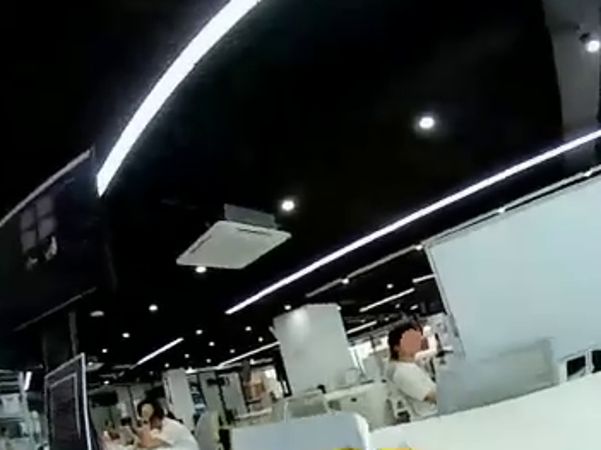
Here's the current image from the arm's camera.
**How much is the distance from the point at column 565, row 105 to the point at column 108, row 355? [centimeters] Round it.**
747 cm

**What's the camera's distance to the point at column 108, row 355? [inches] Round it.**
214 in

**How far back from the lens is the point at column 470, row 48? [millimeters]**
2306 mm

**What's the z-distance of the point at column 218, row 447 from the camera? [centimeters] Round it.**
242 cm

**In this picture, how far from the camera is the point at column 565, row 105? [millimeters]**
2850 mm

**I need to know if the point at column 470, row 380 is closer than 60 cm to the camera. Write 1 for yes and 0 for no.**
0

